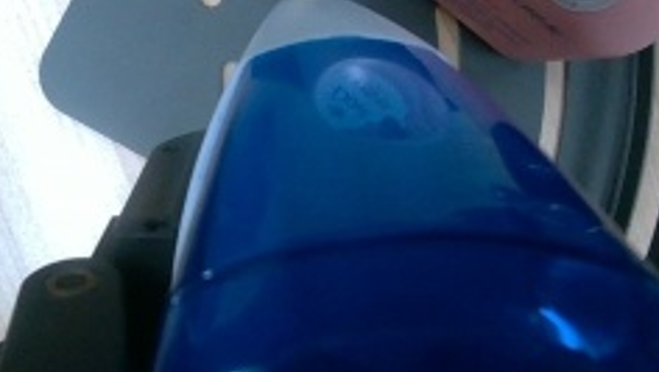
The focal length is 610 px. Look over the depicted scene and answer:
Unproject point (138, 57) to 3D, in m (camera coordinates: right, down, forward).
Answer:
(-0.070, -0.047, 0.212)

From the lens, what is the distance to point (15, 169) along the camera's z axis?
0.700 feet

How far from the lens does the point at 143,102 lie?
0.704 feet

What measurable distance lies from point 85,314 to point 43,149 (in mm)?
162

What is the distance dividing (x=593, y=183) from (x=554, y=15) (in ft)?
0.339

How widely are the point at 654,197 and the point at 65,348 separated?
9.18 inches

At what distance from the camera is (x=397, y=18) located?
0.224 metres

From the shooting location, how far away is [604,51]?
16.6cm

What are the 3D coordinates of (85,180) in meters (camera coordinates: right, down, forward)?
(-0.091, -0.002, 0.218)

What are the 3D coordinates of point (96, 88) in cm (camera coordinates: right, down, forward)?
(-8.5, -3.5, 21.1)

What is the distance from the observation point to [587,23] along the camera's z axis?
15.5 centimetres

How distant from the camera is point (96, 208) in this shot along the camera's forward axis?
0.220 meters

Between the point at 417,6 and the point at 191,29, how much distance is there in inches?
3.27

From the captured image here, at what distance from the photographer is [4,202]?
8.46 inches

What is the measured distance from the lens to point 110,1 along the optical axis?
0.208m

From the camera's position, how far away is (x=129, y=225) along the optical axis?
9.2 cm
